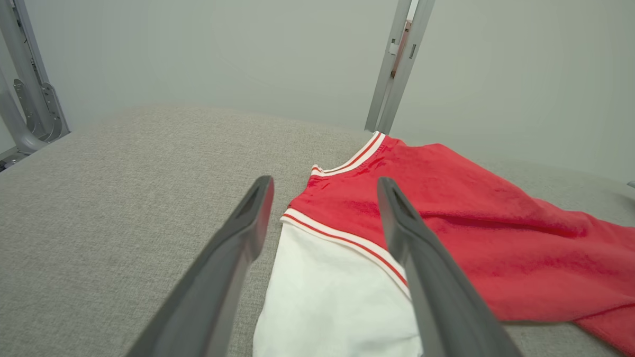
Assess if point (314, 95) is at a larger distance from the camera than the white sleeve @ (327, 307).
Yes

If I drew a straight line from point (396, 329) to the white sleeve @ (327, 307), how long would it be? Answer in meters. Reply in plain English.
The straight-line distance between point (396, 329) and the white sleeve @ (327, 307) is 0.047 m.

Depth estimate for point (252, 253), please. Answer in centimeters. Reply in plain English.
The z-distance from the camera to point (252, 253) is 8.3 cm.

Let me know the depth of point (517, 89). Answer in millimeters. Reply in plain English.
Along the camera's viewing axis, point (517, 89) is 695 mm out.

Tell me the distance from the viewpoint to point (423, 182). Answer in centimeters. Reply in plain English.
The z-distance from the camera to point (423, 182) is 26.4 cm.

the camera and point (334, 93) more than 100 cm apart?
No

